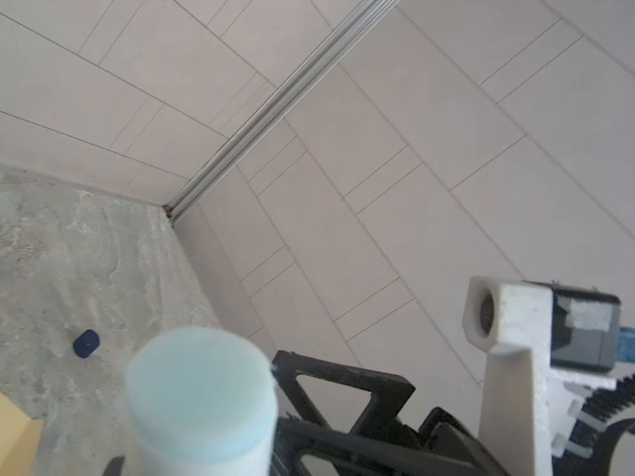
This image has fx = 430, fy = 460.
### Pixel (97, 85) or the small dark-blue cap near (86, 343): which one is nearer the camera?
the small dark-blue cap near (86, 343)

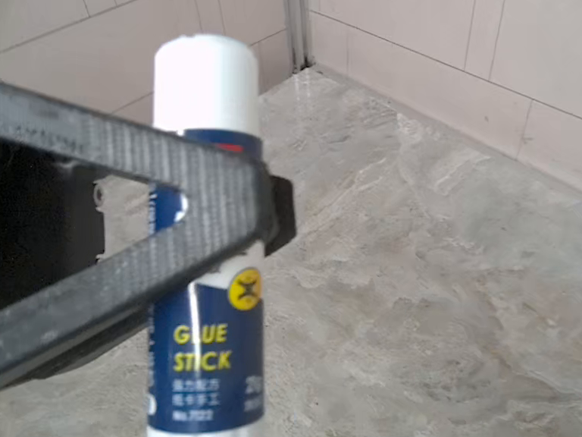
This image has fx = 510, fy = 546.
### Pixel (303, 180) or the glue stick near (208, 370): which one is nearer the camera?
the glue stick near (208, 370)

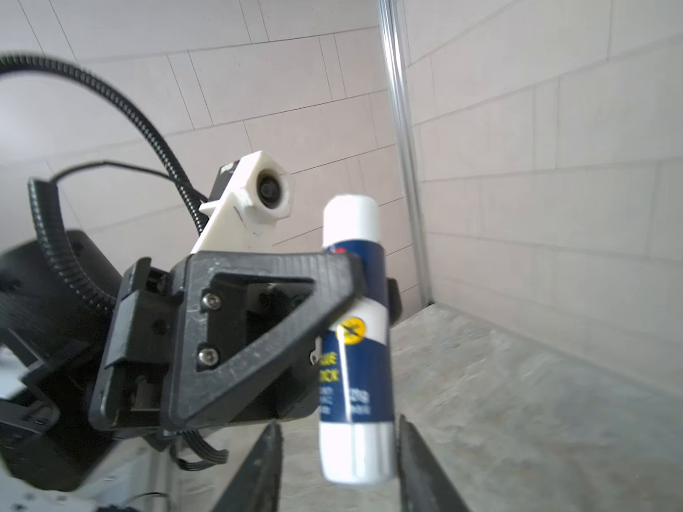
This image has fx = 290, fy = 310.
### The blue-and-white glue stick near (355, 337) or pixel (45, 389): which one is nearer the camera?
the blue-and-white glue stick near (355, 337)

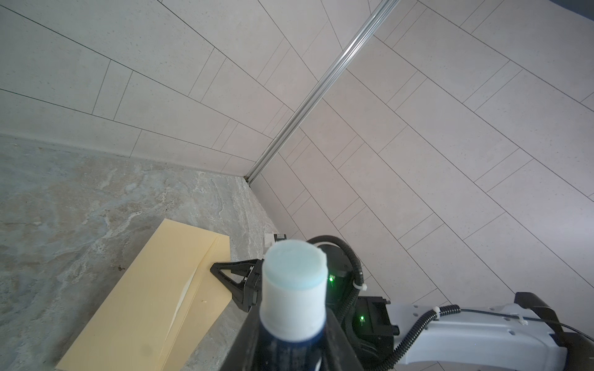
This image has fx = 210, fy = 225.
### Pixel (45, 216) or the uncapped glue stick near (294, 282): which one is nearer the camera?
the uncapped glue stick near (294, 282)

